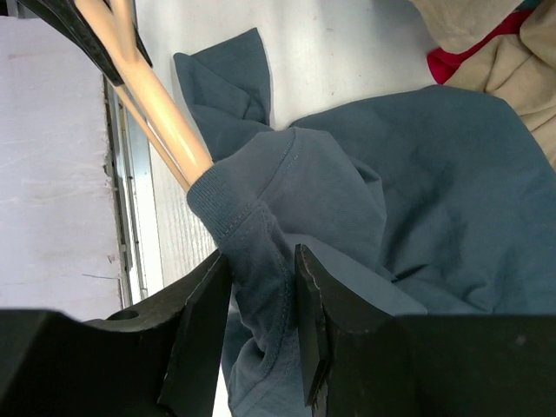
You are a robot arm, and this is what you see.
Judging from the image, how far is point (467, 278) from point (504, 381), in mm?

Close to 344 millimeters.

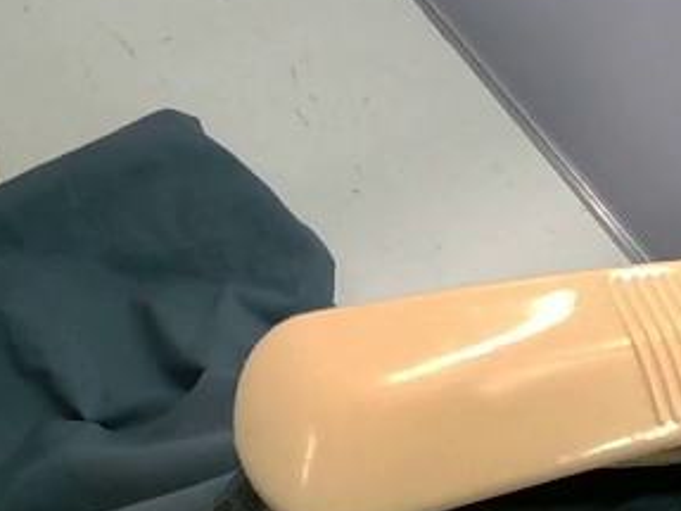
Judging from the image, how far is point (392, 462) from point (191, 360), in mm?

Close to 405 millimeters.

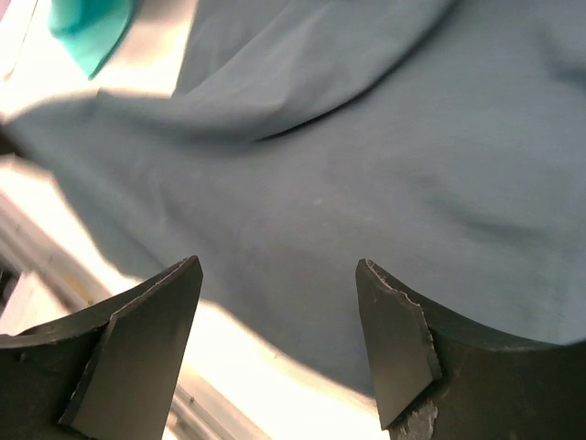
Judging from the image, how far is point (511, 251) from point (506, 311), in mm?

Close to 29 millimeters.

